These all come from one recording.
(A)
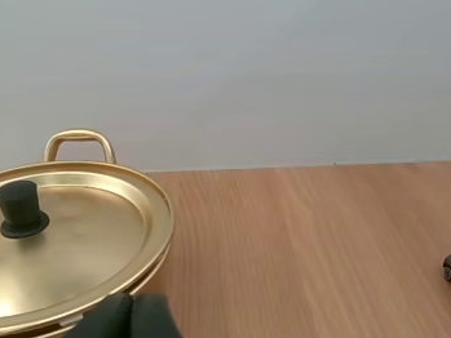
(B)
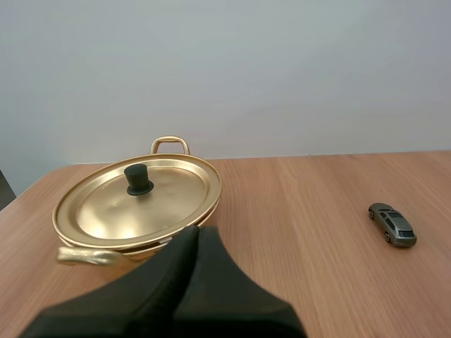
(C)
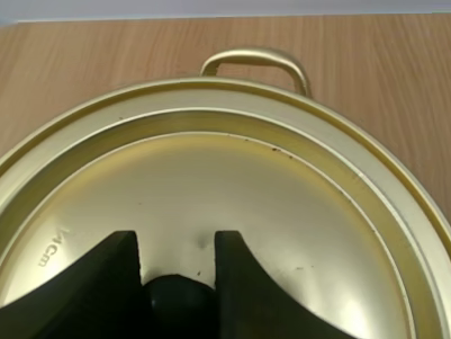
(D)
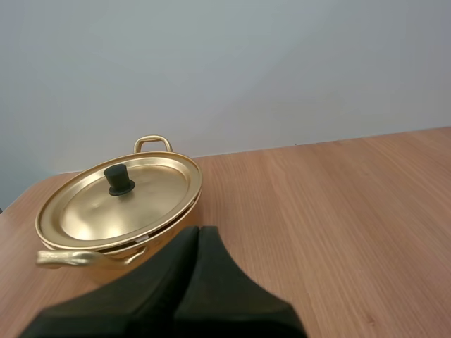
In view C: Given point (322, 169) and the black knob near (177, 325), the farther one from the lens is point (322, 169).
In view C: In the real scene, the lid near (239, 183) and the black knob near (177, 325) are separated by 2.3 in, point to point.
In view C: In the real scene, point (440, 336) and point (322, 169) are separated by 2.4 in, point to point.
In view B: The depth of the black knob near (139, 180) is 10.7 in.
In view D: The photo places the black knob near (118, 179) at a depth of 10.4 in.
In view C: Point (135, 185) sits 6.2 in from the camera.
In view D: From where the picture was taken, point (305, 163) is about 17.3 in away.
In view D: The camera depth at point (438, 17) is 15.8 in.
